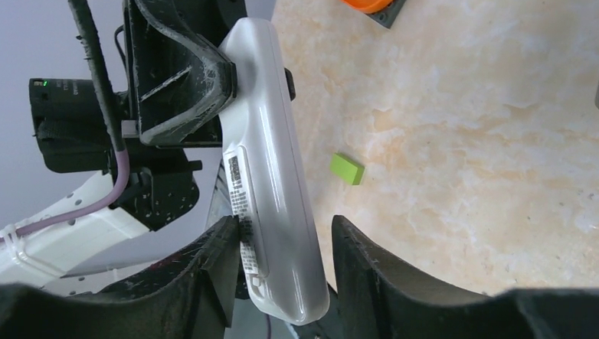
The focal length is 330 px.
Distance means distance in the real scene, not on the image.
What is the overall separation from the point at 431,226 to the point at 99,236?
0.334 meters

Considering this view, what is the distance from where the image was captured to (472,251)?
1.046 ft

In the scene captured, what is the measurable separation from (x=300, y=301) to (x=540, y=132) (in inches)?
10.30

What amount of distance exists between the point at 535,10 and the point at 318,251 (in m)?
0.292

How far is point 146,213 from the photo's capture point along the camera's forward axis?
308 millimetres

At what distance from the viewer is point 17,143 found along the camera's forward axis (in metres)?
0.534

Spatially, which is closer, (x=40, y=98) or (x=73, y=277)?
(x=40, y=98)

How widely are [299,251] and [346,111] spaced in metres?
0.349

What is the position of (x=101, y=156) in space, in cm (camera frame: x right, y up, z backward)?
(-16.2, 1.1, -26.6)

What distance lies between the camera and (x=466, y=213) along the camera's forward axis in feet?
1.065

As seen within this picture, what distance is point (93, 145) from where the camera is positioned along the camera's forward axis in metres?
0.249

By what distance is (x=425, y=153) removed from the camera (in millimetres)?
360

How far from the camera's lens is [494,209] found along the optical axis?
30.4 cm

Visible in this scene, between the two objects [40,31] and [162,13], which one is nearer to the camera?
[162,13]

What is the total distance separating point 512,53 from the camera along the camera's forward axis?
11.59 inches

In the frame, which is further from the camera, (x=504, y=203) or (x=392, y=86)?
(x=392, y=86)

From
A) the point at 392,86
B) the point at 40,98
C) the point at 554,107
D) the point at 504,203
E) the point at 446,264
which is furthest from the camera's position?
the point at 392,86

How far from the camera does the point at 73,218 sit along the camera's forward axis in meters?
0.295

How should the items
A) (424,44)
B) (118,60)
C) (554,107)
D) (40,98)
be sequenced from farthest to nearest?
(118,60) → (424,44) → (554,107) → (40,98)

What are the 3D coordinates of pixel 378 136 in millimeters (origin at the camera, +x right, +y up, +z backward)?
(97, 41, -412)

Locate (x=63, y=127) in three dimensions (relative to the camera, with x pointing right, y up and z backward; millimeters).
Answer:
(-168, 30, -230)

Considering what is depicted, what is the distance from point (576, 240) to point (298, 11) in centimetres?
47.6

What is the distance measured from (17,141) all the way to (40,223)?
34.3 cm
